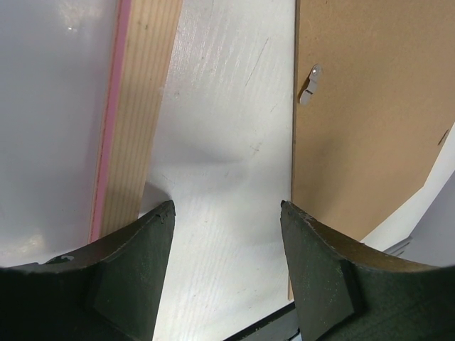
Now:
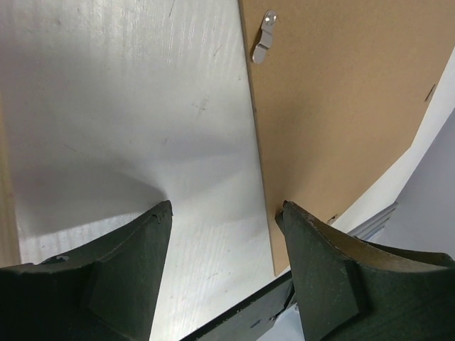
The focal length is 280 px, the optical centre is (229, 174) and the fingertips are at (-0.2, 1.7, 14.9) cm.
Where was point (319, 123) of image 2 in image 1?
[343, 157]
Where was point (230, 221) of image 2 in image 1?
[262, 243]
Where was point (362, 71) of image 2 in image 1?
[382, 116]
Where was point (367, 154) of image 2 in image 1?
[384, 189]
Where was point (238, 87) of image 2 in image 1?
[284, 134]
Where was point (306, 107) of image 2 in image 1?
[335, 142]
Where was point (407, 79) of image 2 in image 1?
[422, 126]
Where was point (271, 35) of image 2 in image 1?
[315, 83]
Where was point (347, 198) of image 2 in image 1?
[364, 229]
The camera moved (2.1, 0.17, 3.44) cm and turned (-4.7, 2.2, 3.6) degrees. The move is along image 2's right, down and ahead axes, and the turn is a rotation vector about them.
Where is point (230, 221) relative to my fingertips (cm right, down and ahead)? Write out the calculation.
In image 1: (262, 243)
Lens distortion: small
Corrected for the turn = (262, 243) rotated by (4.7, -2.2, -3.6) degrees = (254, 217)
Disparity in x = 254 − 230 = 24 px
Pixels from centre = 254 − 229 = 25 px
Depth = (focal length × move right − pixels from centre × move ahead) ÷ disparity = (280 × 2.1 − 25 × 3.44) ÷ 24 = (588 − 86) ÷ 24 = 502 ÷ 24 = 20.9 cm
Right of the camera = (x − centre x) × depth ÷ focal length = (230 − 229) × 20.9 ÷ 280 = 0.1 cm
Down from the camera = (y − centre y) × depth ÷ focal length = (221 − 174) × 20.9 ÷ 280 = 3.5 cm
From the fingertips = (right, down, depth) − fingertips = (0.1, 3.5, 20.9) − (-0.2, 1.7, 14.9) = (0.3, 1.8, 6.0) cm
Between the fingers? no
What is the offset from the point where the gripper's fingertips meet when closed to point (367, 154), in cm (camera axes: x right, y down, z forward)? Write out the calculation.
In image 1: (384, 189)
Lens distortion: small
Corrected for the turn = (384, 189) rotated by (4.7, -2.2, -3.6) degrees = (370, 157)
Disparity in x = 370 − 367 = 3 px, too small to triangulate
Estimated depth ≈ 31.8 cm
Right of the camera = (x − centre x) × depth ÷ focal length = (367 − 229) × 31.8 ÷ 280 = 15.7 cm
Down from the camera = (y − centre y) × depth ÷ focal length = (154 − 174) × 31.8 ÷ 280 = -2.3 cm
From the fingertips = (right, down, depth) − fingertips = (15.7, -2.3, 31.8) − (-0.2, 1.7, 14.9) = (15.9, -4.0, 16.9) cm
Between the fingers? no
